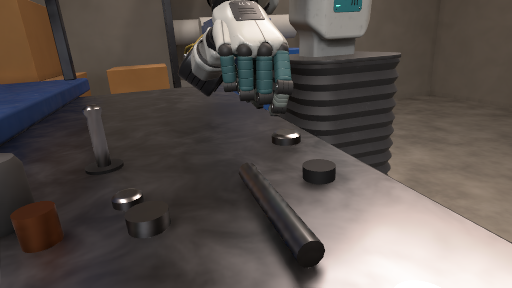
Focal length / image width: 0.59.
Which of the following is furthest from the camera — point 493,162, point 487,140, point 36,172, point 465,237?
point 487,140

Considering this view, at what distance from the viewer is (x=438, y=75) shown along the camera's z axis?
4.958 m

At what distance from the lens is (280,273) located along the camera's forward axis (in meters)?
0.192

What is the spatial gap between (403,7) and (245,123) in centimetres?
499.6

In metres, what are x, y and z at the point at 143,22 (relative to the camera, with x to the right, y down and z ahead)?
(-1.319, -1.425, 3.588)

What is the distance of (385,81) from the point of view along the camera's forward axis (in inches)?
32.67

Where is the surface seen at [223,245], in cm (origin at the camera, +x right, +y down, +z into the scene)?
(-2.4, 7.4, 22.2)

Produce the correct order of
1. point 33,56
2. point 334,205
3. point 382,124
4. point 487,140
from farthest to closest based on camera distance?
point 487,140
point 33,56
point 382,124
point 334,205

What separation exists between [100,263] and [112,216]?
0.065 meters

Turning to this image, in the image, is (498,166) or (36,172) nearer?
(36,172)

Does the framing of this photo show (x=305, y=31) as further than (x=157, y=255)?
Yes

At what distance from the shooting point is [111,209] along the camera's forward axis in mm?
283

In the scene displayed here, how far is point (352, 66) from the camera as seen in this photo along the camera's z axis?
780mm

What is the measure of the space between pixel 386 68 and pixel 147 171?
0.705m

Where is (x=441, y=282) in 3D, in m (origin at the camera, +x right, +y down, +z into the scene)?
(0.108, 0.080, 0.178)

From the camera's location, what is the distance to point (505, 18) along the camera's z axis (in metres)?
3.902

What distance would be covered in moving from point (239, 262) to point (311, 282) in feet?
0.161

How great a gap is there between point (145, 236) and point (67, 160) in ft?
0.845

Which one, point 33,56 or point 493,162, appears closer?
point 33,56

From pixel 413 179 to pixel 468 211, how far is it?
45.8 centimetres

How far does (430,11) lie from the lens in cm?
472.5

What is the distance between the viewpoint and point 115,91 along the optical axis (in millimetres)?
2134

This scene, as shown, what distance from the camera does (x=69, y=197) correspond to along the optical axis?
12.25 inches
